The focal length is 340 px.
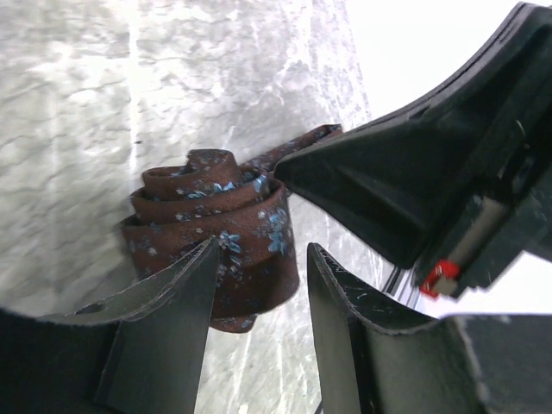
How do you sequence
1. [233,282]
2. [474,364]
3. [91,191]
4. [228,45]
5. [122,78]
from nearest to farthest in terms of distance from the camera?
1. [474,364]
2. [233,282]
3. [91,191]
4. [122,78]
5. [228,45]

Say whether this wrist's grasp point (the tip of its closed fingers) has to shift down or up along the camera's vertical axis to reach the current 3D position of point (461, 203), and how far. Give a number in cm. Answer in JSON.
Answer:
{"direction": "up", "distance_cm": 2.0}

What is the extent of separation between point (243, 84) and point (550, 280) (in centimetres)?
57.8

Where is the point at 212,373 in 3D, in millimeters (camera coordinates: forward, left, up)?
(218, 40, -107)

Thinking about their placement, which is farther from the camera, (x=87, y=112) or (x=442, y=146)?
(x=87, y=112)

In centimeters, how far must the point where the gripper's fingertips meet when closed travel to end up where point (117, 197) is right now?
8.8

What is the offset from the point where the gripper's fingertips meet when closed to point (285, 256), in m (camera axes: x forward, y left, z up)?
(0.001, -0.010, -0.003)

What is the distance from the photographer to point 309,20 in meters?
0.395

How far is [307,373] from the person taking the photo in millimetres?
306

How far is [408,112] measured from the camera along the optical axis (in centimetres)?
13.7

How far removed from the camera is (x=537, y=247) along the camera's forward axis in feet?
0.393

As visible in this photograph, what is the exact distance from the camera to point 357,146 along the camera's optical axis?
0.146 m

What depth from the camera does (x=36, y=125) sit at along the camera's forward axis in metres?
0.153

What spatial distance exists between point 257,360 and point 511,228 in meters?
0.202

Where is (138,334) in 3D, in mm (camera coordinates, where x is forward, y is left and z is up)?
(66, 27, -25)

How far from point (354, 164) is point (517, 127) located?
62 millimetres

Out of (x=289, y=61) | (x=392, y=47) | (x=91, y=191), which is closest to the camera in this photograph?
(x=91, y=191)

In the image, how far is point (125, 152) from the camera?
18.8 cm

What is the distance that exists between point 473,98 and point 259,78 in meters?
0.220

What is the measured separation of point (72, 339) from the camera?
0.045 metres

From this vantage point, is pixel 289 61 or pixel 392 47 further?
pixel 392 47

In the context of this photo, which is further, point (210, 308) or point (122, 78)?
point (122, 78)

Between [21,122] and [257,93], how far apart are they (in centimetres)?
18.6

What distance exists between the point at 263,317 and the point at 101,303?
0.199 meters

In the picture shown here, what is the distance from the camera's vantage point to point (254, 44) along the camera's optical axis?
29.9 centimetres

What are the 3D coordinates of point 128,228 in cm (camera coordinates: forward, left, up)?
(15.5, 6.7, -0.9)

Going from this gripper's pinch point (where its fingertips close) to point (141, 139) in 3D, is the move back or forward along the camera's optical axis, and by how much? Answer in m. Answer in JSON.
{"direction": "forward", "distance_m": 0.047}
